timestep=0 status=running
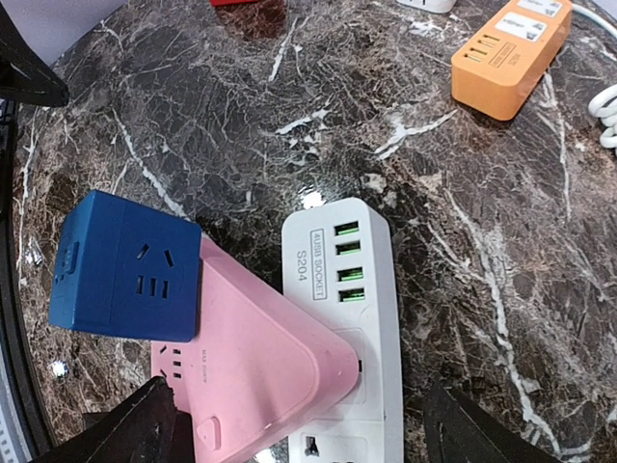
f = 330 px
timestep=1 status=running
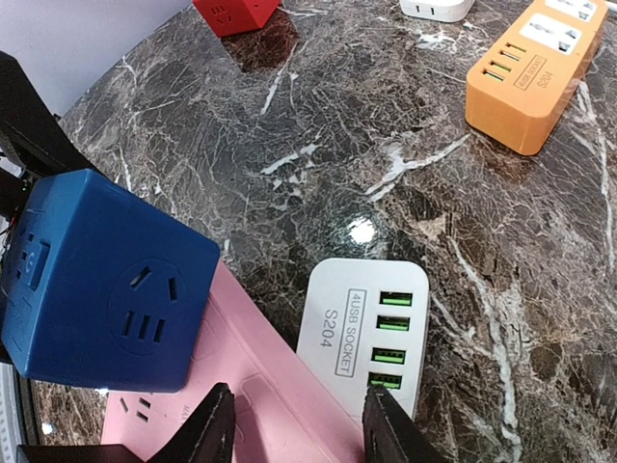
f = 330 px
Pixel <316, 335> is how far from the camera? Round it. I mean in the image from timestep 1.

0.12 metres

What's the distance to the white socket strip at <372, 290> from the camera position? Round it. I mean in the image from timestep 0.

0.14 metres

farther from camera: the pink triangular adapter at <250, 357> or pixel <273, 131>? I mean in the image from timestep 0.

pixel <273, 131>

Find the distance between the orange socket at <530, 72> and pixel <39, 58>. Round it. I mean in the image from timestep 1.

0.67 metres

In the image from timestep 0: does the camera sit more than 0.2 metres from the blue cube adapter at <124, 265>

no

